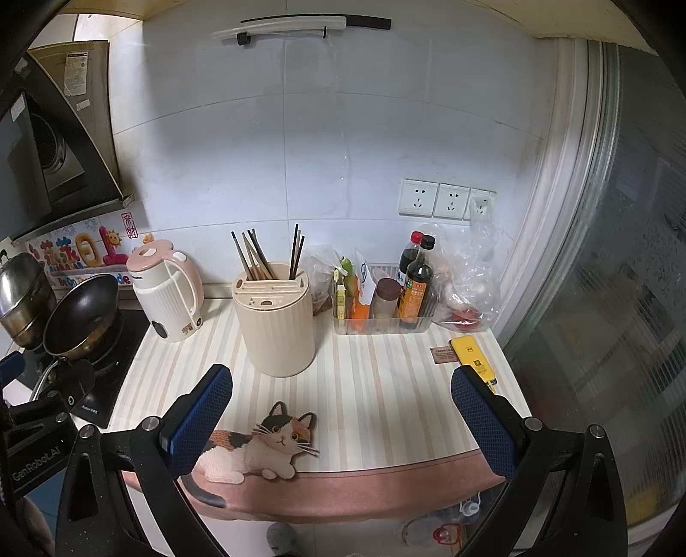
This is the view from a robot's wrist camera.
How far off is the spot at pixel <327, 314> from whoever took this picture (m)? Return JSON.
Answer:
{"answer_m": 0.683}
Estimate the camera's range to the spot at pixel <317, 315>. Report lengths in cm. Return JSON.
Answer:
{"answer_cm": 67.5}
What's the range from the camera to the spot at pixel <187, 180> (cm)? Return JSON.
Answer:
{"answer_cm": 48.8}
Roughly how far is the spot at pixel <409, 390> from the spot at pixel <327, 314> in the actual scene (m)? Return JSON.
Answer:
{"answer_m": 0.287}
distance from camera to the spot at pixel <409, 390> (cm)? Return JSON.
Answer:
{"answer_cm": 52.0}
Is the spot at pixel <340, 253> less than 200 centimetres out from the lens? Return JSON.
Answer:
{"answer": true}
